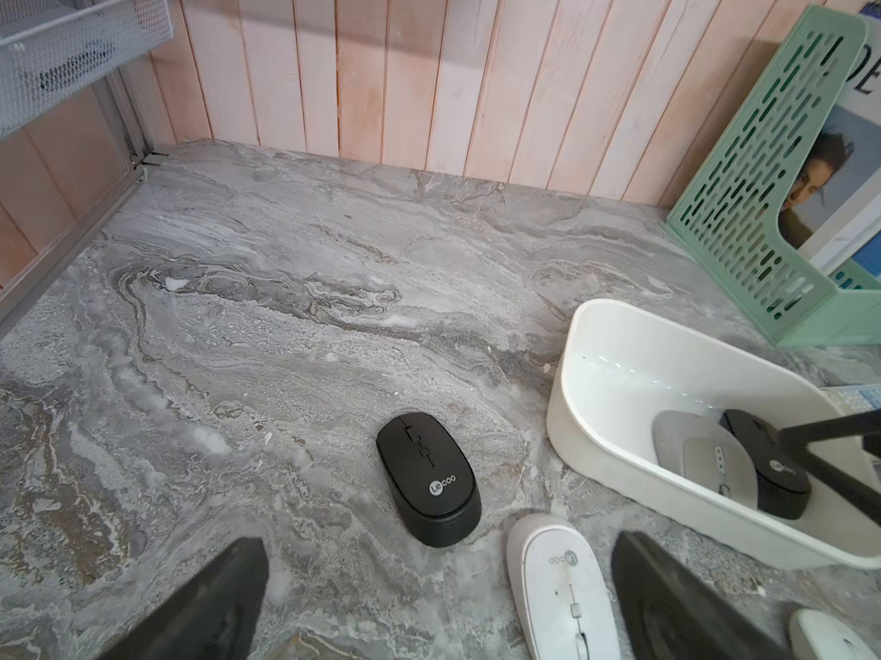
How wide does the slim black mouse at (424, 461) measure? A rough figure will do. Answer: 2 in.
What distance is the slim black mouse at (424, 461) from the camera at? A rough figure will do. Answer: 10 in.
